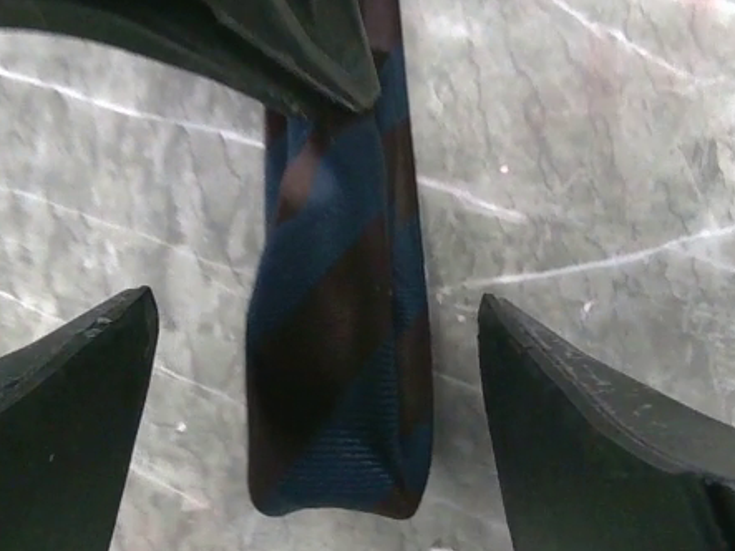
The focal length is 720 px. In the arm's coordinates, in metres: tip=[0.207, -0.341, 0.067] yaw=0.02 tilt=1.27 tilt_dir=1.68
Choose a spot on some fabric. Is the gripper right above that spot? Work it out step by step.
Fabric: at (339, 317)
Where the gripper would land: (336, 326)
Gap right in the picture ≈ 0.001 m
Gap up in the picture ≈ 0.002 m
Picture right, in the arm's axes = (cos(yaw), sin(yaw)) = (cos(0.02), sin(0.02)) = (1.000, 0.020)
Picture up, in the arm's axes = (-sin(yaw), cos(yaw)) = (-0.020, 1.000)
Move = gap right × picture right + gap up × picture up = 0.001 × (1.000, 0.020) + 0.002 × (-0.020, 1.000) = (0.001, 0.002) m
Target = tip + move = (0.207, -0.341) + (0.001, 0.002) = (0.208, -0.339) m
Distance to move = √(0.001² + 0.002²) = 0.002 m
Lined up (within 0.02 m)? 0.002 < 0.02, so yes
